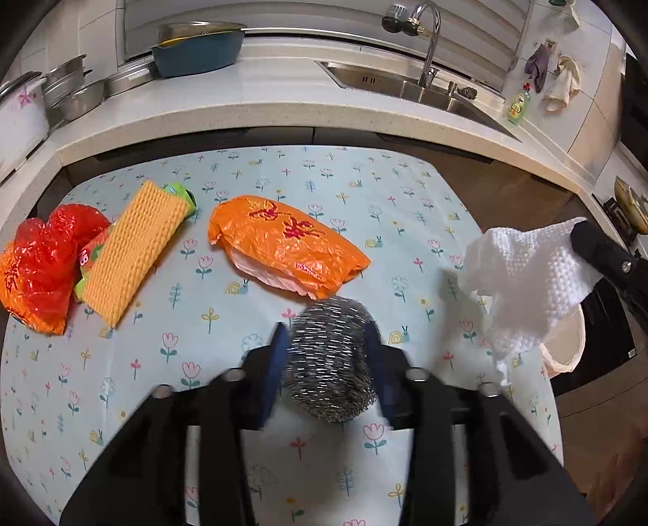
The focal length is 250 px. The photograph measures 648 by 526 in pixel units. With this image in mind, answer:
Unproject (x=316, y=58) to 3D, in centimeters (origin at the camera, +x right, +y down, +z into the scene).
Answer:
(-2.9, -70.1, 64.3)

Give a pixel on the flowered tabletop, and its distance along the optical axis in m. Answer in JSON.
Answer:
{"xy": [251, 174], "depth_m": 0.292}

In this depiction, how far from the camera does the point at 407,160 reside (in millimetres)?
371

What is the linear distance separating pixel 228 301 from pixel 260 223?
69mm

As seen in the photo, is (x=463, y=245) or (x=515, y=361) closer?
(x=515, y=361)

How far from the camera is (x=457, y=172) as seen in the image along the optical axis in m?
0.471

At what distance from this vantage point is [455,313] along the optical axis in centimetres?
20.6

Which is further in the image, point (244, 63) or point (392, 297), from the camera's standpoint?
point (244, 63)

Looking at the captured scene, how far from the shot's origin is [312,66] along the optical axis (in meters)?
0.529

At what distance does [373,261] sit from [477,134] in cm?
39.0

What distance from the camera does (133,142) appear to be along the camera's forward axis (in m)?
0.277

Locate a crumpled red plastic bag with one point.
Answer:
(40, 263)

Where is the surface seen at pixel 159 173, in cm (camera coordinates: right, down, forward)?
(-23.6, -12.8, 28.3)

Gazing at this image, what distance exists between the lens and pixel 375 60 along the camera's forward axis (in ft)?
2.191

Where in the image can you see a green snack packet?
(87,258)

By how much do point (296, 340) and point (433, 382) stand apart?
0.242ft

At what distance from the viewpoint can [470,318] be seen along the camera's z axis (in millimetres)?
204

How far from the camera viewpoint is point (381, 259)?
234mm

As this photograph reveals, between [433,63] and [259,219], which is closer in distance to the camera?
[259,219]

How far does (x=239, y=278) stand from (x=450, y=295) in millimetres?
194

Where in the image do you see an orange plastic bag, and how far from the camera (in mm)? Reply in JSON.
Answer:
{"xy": [284, 243], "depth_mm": 190}

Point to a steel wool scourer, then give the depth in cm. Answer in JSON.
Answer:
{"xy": [329, 360], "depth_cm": 11.6}

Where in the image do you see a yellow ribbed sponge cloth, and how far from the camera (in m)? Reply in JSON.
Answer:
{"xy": [135, 251], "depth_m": 0.175}
